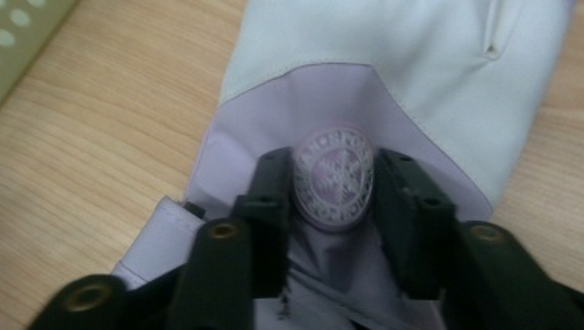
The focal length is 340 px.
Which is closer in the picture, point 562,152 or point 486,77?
point 486,77

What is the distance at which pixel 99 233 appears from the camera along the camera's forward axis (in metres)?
0.179

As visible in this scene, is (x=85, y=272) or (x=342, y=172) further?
(x=85, y=272)

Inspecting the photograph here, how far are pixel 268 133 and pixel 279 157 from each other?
0.014m

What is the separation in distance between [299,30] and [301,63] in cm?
1.1

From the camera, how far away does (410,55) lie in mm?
104

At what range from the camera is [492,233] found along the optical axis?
0.220 feet

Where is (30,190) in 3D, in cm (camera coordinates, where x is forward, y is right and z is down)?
(19.4, -14.7, 1.4)

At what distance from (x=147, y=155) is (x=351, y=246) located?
0.137 metres

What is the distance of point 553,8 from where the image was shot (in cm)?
10.5

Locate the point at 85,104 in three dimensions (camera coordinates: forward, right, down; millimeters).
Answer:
(204, -123, -36)

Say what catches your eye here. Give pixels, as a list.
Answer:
- glove [376,46]

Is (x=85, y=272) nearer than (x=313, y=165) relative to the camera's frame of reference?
No

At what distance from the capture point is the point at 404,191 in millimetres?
78

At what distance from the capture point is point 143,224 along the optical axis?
17.7 centimetres

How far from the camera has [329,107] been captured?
99 millimetres

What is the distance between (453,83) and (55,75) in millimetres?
228

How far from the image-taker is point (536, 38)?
106mm
